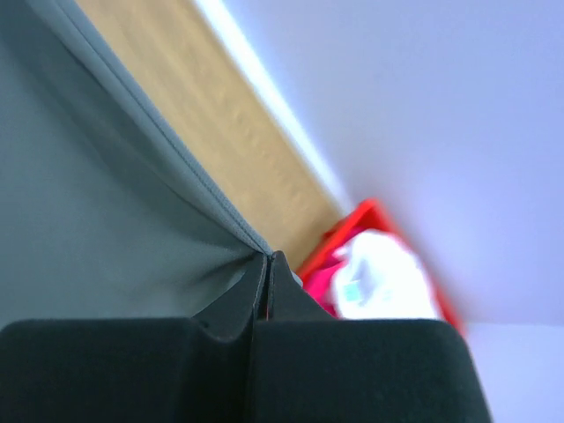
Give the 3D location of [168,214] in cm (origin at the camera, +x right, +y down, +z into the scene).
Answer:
(-6.4, 0.1, 19.2)

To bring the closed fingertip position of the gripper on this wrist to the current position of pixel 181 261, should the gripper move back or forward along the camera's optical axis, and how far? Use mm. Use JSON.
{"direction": "forward", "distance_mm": 41}

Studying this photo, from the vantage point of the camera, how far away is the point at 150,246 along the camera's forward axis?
195 millimetres

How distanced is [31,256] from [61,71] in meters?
0.10

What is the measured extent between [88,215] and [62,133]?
0.148 ft

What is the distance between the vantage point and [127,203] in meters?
0.19

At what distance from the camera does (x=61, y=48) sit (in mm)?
169

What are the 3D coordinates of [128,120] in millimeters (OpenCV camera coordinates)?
(-81, -48, 177)

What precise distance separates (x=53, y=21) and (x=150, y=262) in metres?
0.13

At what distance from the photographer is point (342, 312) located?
1.350 feet

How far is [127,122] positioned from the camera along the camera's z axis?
0.584 feet

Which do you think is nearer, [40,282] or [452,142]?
[40,282]

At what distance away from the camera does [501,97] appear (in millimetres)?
377

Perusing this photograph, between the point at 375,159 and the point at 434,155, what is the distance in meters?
0.09

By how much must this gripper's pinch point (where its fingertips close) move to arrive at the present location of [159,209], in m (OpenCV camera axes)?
(-0.063, -0.022, 0.044)

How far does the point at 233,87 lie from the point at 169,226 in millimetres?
408

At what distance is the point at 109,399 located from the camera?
3.0 cm

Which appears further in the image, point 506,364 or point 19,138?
point 506,364

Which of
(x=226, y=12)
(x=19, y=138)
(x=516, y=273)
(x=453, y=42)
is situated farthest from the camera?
(x=226, y=12)

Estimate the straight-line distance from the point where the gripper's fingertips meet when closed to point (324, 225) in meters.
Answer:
0.44

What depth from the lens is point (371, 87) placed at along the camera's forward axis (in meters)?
0.47

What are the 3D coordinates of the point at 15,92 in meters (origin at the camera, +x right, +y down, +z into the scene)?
(-0.135, -0.061, 0.172)

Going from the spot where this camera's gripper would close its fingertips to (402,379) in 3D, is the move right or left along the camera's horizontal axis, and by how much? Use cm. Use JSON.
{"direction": "right", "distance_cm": 1.7}

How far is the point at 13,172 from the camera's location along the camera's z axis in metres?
0.17

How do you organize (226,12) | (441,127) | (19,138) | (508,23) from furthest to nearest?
(226,12) > (441,127) > (508,23) > (19,138)

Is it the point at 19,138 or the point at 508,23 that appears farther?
the point at 508,23

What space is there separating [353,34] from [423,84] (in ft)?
0.36
